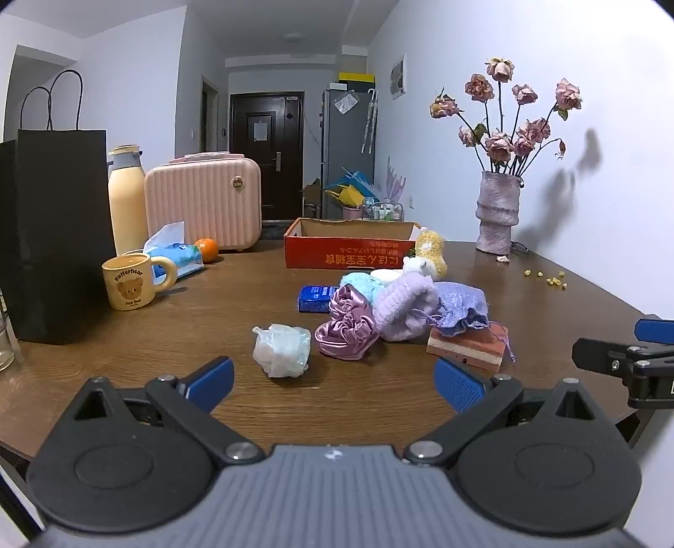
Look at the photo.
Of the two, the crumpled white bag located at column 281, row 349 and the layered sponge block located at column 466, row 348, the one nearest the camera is the crumpled white bag.
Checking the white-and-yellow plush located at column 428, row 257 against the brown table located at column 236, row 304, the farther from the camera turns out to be the white-and-yellow plush.
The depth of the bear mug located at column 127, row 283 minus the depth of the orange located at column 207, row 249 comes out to -242 millimeters.
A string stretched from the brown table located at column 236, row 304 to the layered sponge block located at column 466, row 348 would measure 361 millimeters.
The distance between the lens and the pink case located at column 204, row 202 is 718 millimeters.
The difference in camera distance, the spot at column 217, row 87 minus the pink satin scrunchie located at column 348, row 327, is 3268 millimeters.
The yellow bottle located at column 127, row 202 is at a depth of 690 millimeters.
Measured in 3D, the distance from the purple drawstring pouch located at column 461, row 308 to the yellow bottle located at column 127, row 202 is 818 millimeters.
